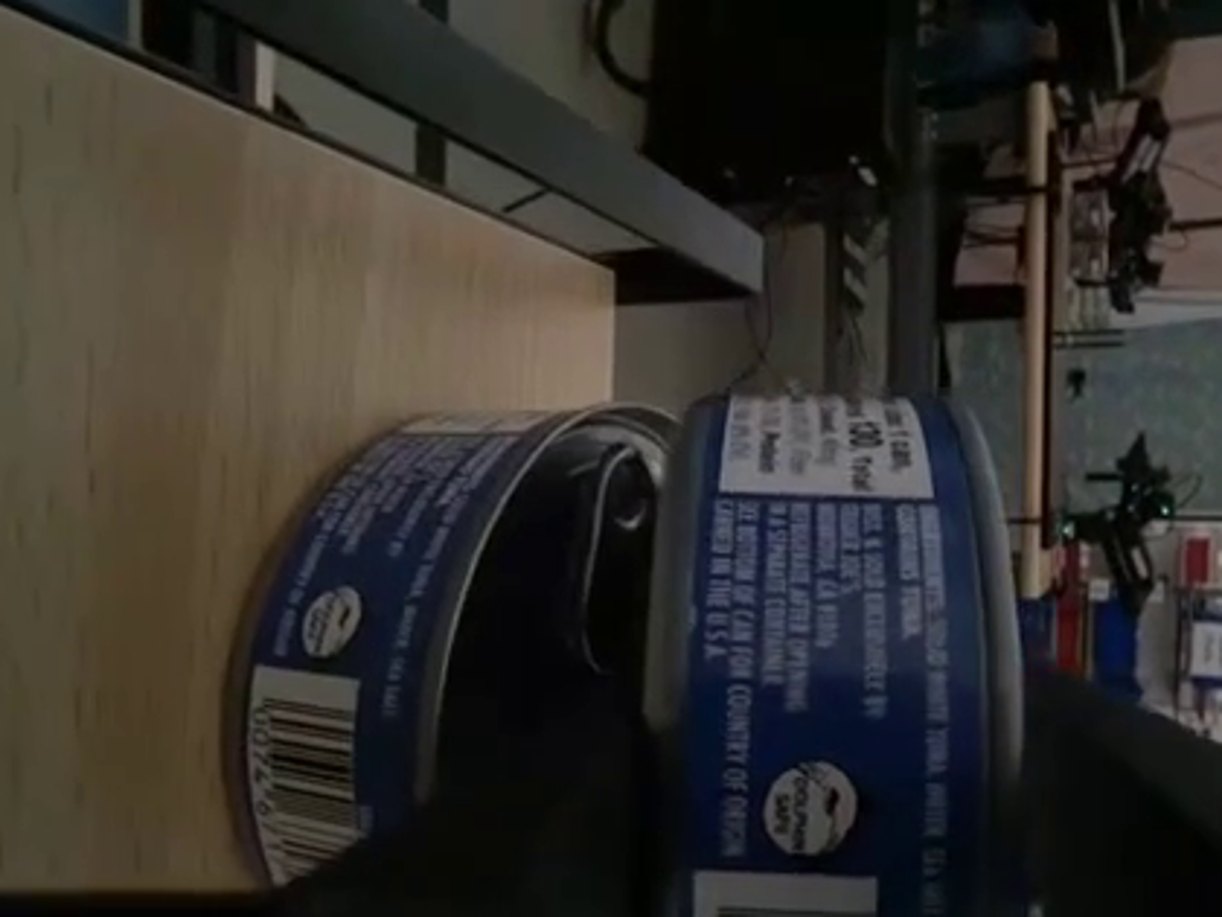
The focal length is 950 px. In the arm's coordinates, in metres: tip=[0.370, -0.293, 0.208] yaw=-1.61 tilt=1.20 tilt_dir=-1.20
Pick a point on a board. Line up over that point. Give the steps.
Board: at (65, 429)
Spot straight below the gripper: (380, 653)
Error right in the image ≈ -0.043 m
Error up in the image ≈ 0.027 m
Image right, in the arm's axes = (cos(yaw), sin(yaw)) = (cos(-1.61), sin(-1.61)) = (-0.039, -0.999)
Image up, in the arm's axes = (-sin(yaw), cos(yaw)) = (0.999, -0.039)
Move = error right × image right + error up × image up = -0.043 × (-0.039, -0.999) + 0.027 × (0.999, -0.039) = (0.029, 0.042) m
Target = tip + move = (0.370, -0.293) + (0.029, 0.042) = (0.399, -0.251) m
Distance to move = √(0.029² + 0.042²) = 0.051 m
Lined up before moving (within 0.02 m)? 0.051 ≥ 0.02, so no
